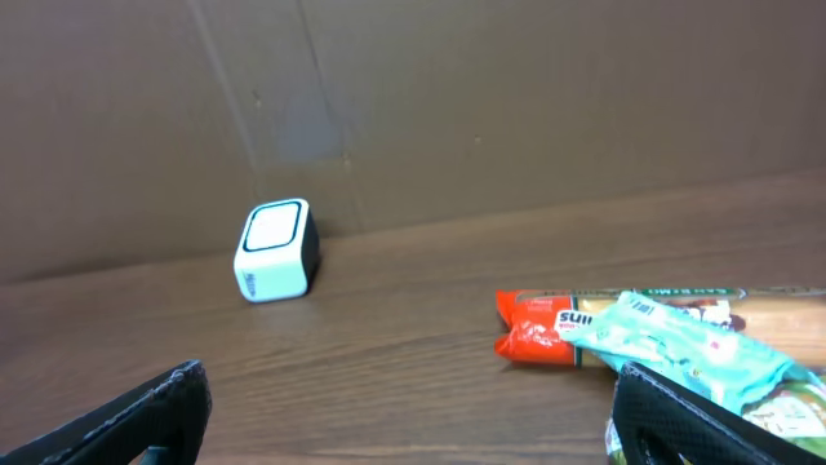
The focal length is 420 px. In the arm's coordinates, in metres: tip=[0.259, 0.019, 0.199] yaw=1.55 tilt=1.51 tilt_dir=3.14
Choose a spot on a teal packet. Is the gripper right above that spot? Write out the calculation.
Teal packet: at (684, 342)
Going straight down, the gripper lands: below the image
Error right in the image ≈ 0.157 m
Error up in the image ≈ 0.149 m
Image right, in the arm's axes = (cos(yaw), sin(yaw)) = (cos(1.55), sin(1.55)) = (0.021, 1.000)
Image up, in the arm's axes = (-sin(yaw), cos(yaw)) = (-1.000, 0.021)
Move = error right × image right + error up × image up = 0.157 × (0.021, 1.000) + 0.149 × (-1.000, 0.021) = (-0.146, 0.160) m
Goal = tip + move = (0.259, 0.019) + (-0.146, 0.160) = (0.113, 0.179) m
Distance to move = √((-0.146)² + 0.160²) = 0.217 m
Lined up (within 0.02 m)? 0.217 ≥ 0.02, so no
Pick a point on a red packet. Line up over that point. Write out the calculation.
Red packet: at (542, 322)
Going straight down, the gripper lands: below the image
Error right in the image ≈ 0.076 m
Error up in the image ≈ 0.208 m
Image right, in the arm's axes = (cos(yaw), sin(yaw)) = (cos(1.55), sin(1.55)) = (0.021, 1.000)
Image up, in the arm's axes = (-sin(yaw), cos(yaw)) = (-1.000, 0.021)
Move = error right × image right + error up × image up = 0.076 × (0.021, 1.000) + 0.208 × (-1.000, 0.021) = (-0.206, 0.080) m
Goal = tip + move = (0.259, 0.019) + (-0.206, 0.080) = (0.053, 0.099) m
Distance to move = √((-0.206)² + 0.080²) = 0.221 m
Lined up before moving (within 0.02 m)? 0.221 ≥ 0.02, so no
